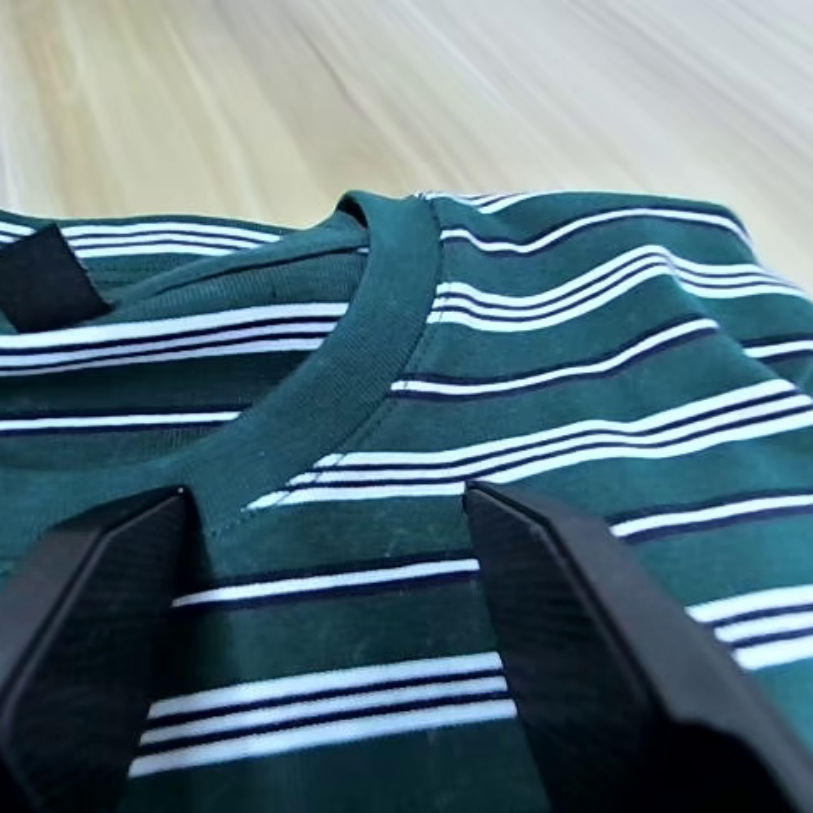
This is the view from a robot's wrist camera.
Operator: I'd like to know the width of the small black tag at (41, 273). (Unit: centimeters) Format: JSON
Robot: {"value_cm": 2}
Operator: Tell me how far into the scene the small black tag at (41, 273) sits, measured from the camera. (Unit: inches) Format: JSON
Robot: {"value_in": 4}
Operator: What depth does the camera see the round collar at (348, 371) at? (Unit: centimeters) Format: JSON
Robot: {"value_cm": 12}
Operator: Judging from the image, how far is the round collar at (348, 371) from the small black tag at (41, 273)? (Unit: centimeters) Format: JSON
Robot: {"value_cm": 7}
